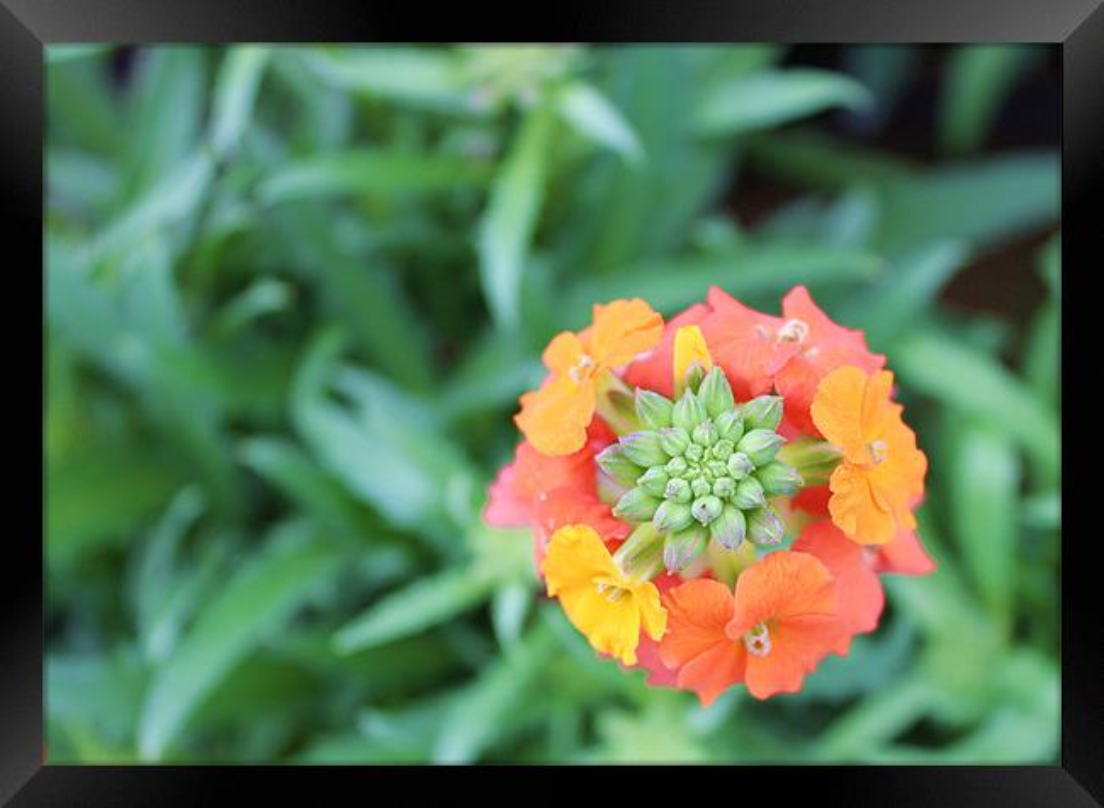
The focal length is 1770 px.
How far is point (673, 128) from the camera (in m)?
0.352
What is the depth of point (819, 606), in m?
0.185
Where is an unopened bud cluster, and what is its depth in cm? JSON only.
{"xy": [702, 471], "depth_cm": 19.2}
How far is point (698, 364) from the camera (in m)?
0.193
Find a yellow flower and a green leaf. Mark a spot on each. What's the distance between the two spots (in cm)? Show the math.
Yellow flower: pixel (583, 374), depth ≈ 19.3 cm
Green leaf: pixel (231, 632), depth ≈ 31.3 cm
Gap across the image ≈ 7.4 cm
Depth gap = 31.3 - 19.3 = 12.0 cm
Distance = √(gap across the image² + depth gap²) = √(7.4² + 12.0²) = 14.1 cm
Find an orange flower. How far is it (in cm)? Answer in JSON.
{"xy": [753, 627], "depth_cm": 18.7}
